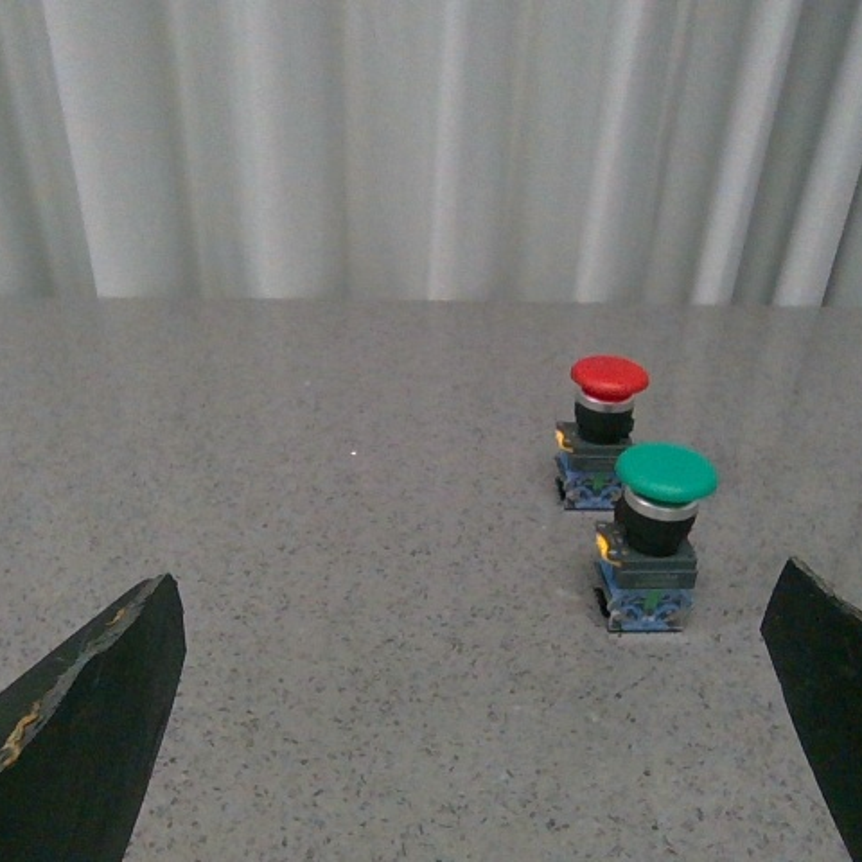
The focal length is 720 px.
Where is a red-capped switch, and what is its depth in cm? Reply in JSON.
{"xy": [607, 378], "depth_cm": 34.9}
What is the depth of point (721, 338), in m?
0.601
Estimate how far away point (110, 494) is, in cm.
39.0
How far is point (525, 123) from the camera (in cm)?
62.7
